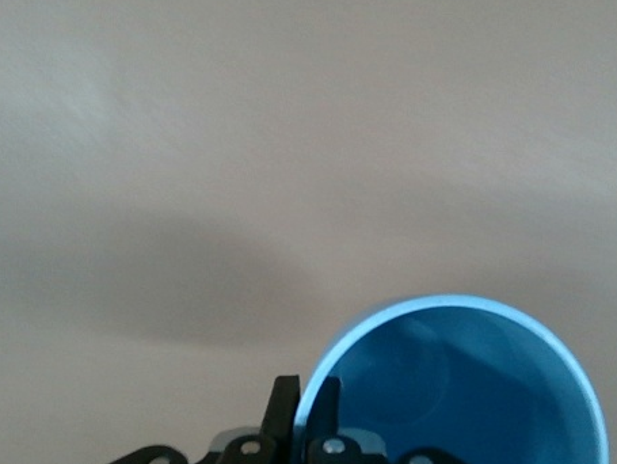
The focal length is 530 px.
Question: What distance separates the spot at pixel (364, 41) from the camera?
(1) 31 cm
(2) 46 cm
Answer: (1) 31 cm

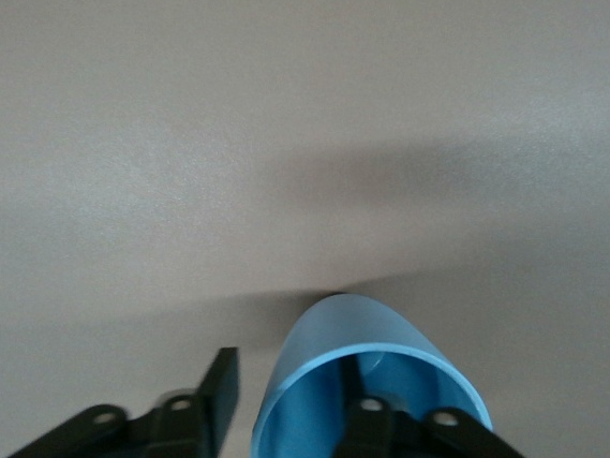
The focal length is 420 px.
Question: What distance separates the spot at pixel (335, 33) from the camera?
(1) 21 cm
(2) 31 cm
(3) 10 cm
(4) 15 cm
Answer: (1) 21 cm

